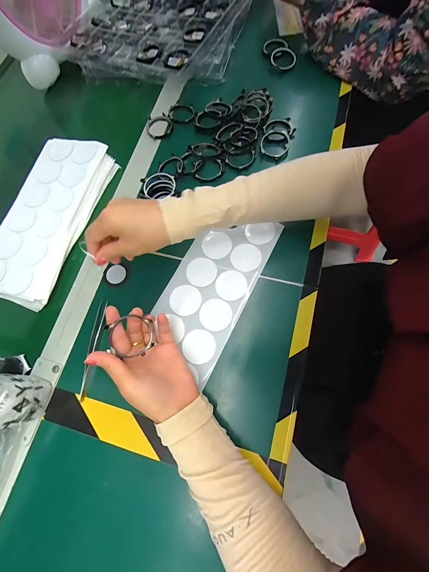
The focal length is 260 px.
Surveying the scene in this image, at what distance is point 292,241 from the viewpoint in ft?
1.205

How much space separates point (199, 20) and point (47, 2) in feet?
0.965

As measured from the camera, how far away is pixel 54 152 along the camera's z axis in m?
0.452

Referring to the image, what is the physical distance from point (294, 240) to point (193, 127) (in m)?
0.277

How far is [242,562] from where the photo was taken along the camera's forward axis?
0.219 metres

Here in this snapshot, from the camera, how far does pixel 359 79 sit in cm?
44.6

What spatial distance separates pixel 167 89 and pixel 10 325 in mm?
724

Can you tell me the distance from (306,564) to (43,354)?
36.9 centimetres

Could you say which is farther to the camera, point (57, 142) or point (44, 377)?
point (57, 142)

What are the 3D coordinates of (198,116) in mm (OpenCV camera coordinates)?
(-28, -298, 456)

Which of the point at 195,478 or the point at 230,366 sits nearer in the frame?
the point at 195,478

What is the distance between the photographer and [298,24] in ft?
1.668

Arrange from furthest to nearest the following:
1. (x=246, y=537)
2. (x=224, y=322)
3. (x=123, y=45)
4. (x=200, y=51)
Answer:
(x=123, y=45) → (x=200, y=51) → (x=224, y=322) → (x=246, y=537)

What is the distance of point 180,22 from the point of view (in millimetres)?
522

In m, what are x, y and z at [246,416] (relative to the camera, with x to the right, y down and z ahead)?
(0.077, 0.312, 0.621)

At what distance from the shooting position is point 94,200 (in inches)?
16.62

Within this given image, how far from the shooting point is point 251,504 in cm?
23.6

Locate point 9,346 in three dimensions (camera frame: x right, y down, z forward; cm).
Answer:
(-57.9, 17.2, 73.4)

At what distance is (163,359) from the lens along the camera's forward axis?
0.301 metres

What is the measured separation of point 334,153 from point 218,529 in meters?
0.390

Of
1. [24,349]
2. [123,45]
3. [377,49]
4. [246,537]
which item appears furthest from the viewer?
[24,349]

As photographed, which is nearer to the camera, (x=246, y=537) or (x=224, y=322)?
(x=246, y=537)

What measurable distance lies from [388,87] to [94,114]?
0.609m
